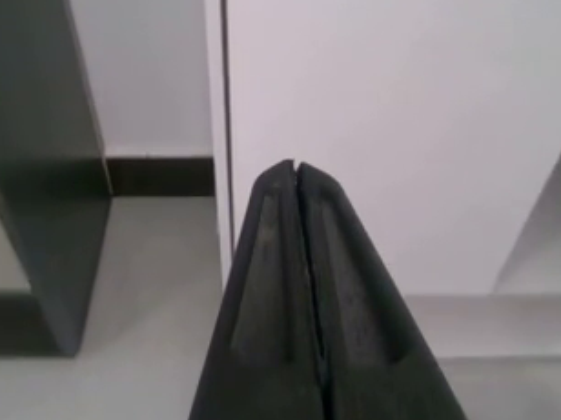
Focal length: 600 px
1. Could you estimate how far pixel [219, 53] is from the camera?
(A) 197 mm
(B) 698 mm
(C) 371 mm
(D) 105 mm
C
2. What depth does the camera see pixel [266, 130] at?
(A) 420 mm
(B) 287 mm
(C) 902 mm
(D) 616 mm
A
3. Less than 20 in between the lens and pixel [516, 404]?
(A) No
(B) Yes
A
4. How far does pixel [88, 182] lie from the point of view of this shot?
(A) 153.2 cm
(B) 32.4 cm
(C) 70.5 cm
C
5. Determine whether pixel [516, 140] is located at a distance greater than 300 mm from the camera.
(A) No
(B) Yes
B
